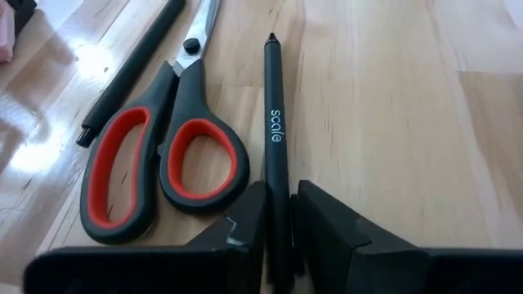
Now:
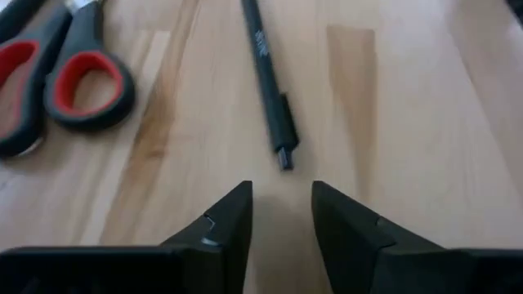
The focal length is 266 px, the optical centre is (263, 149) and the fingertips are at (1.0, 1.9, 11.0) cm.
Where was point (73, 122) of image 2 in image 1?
[188, 205]
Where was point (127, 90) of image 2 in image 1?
[243, 168]
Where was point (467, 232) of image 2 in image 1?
out of view
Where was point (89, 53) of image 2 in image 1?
[198, 121]
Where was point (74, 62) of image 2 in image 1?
[184, 131]
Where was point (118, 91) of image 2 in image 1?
[233, 168]
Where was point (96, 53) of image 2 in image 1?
[204, 121]
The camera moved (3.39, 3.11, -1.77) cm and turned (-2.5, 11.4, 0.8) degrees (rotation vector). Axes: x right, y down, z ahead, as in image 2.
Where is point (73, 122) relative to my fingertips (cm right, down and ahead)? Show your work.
Same point in image 1: (188, 205)
Lens distortion: small
With the camera's turn undone = (188, 205) rotated by (2.5, -11.4, -0.8) degrees = (128, 198)
Shift in y = 198 - 122 = 76 px
Pixels from centre = 198 - 149 = 49 px
Depth = (focal length × move down - pixels from centre × move ahead) / shift = (266 × 3.11 - 49 × (-1.77)) / 76 = (827.26 - (-86.73)) / 76 = 913.99 / 76 = 12.0 cm
Right of the camera ≈ -8.7 cm
Down from the camera ≈ -1.3 cm
Offset = (right, down, depth) - fingertips = (-8.7, -1.3, 12.0) - (1.0, 1.9, 11.0) = (-9.7, -3.2, 1.0) cm
Between the fingers? no
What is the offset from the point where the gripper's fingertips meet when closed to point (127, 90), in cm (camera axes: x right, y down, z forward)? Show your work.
Same point in image 1: (243, 168)
Lens distortion: small
With the camera's turn undone = (243, 168) rotated by (2.5, -11.4, -0.8) degrees = (189, 157)
Shift in y = 157 - 90 = 67 px
Pixels from centre = 157 - 149 = 8 px
Depth = (focal length × move down - pixels from centre × move ahead) / shift = (266 × 3.11 - 8 × (-1.77)) / 67 = (827.26 - (-14.16)) / 67 = 841.42 / 67 = 12.6 cm
Right of the camera = (x - centre x) × depth / focal length = (127 - 263) × 12.6 / 266 = -6.4 cm
Down from the camera = (y - centre y) × depth / focal length = (90 - 149) × 12.6 / 266 = -2.8 cm
Offset = (right, down, depth) - fingertips = (-6.4, -2.8, 12.6) - (1.0, 1.9, 11.0) = (-7.4, -4.7, 1.6) cm
Between the fingers? no
